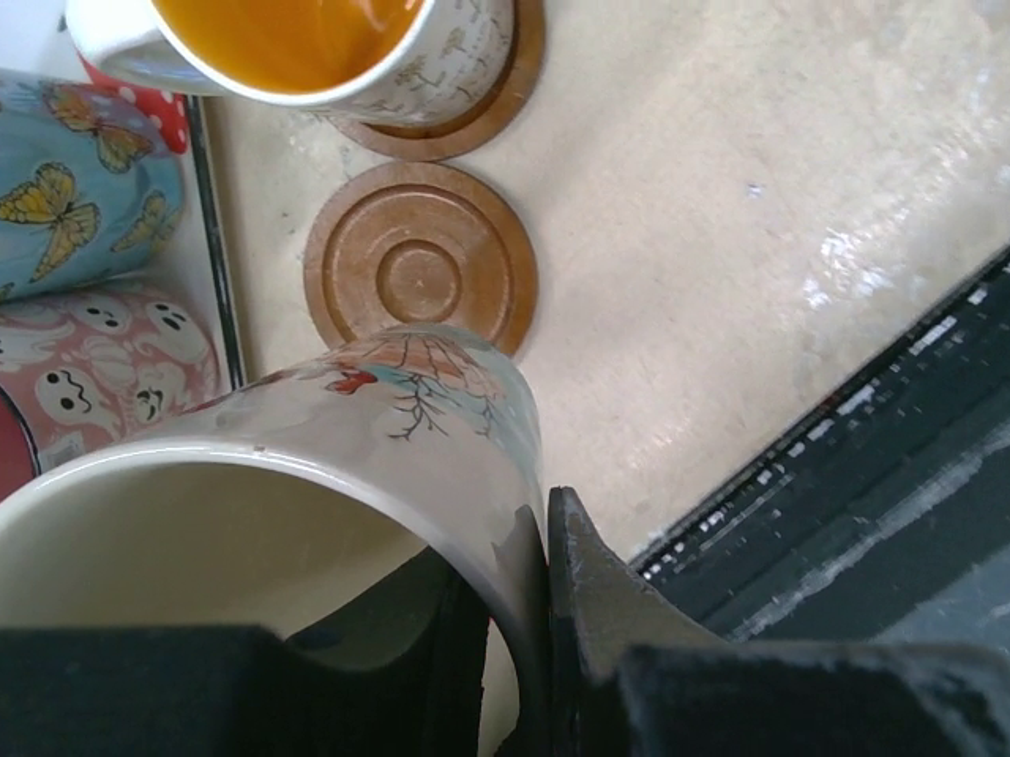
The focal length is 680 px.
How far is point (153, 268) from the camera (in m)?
0.32
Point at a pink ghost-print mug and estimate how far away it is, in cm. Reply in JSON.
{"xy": [22, 382], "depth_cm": 22.9}
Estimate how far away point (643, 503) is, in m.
0.35
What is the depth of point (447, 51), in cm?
20.2
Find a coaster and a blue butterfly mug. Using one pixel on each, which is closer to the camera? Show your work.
Coaster: pixel (418, 253), depth ≈ 31.2 cm
Blue butterfly mug: pixel (32, 182), depth ≈ 22.9 cm
Comparison: 22.9 < 31.2
Closer: blue butterfly mug
